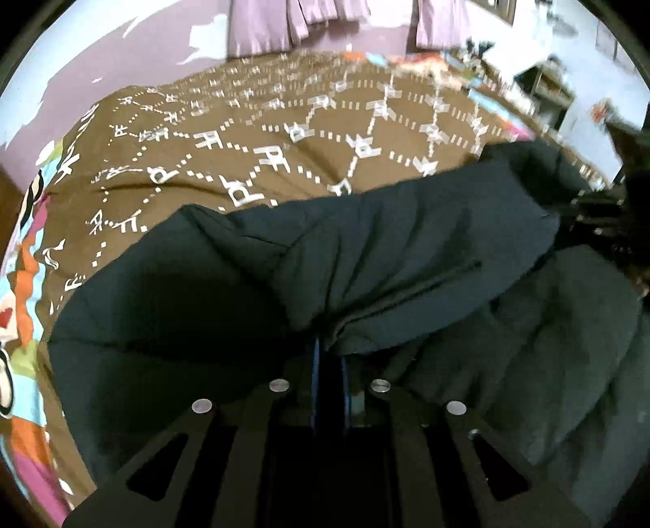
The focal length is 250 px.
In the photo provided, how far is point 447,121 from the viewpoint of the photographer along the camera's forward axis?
9.60 inches

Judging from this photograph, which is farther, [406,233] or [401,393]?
[406,233]

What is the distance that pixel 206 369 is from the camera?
0.109 metres

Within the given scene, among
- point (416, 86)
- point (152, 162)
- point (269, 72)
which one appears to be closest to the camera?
point (152, 162)

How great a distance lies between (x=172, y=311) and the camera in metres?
0.107

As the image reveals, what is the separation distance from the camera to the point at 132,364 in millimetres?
98

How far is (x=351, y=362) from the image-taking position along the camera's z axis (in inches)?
3.35

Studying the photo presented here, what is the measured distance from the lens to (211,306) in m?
0.112

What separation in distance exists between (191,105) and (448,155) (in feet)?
1.373

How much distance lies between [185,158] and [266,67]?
520 millimetres

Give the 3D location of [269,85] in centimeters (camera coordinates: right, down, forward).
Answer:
(-11.7, -38.7, 39.5)

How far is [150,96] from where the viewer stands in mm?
298

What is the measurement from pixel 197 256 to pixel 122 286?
4.9 cm

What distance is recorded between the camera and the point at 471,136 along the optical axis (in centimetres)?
24.1

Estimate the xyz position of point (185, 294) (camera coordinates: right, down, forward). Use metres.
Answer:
(-0.070, 0.010, 0.109)

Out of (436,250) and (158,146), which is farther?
(158,146)

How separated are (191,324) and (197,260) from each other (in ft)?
0.105
